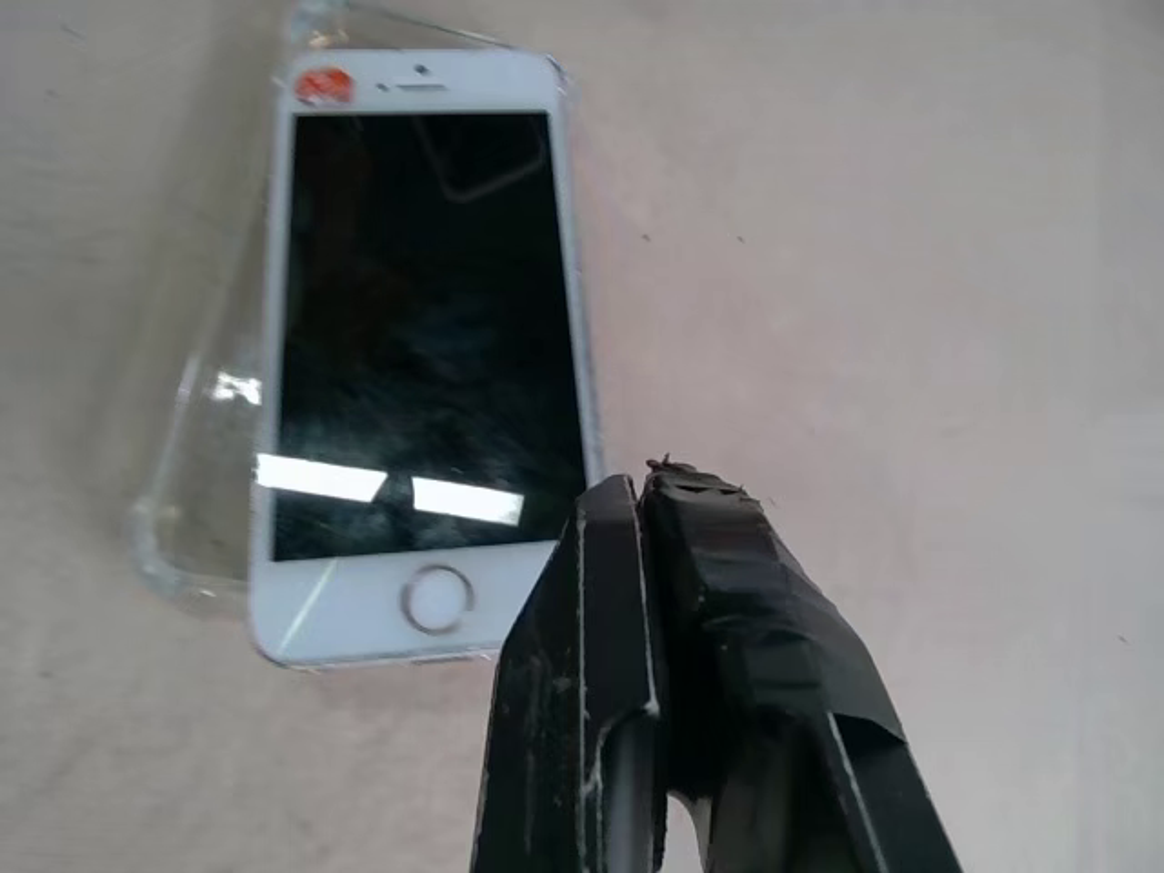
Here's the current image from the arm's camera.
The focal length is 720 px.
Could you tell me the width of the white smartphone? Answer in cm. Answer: 5.7
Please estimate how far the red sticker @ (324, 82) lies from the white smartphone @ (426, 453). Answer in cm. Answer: 7.9
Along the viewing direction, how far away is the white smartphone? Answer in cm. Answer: 12.3
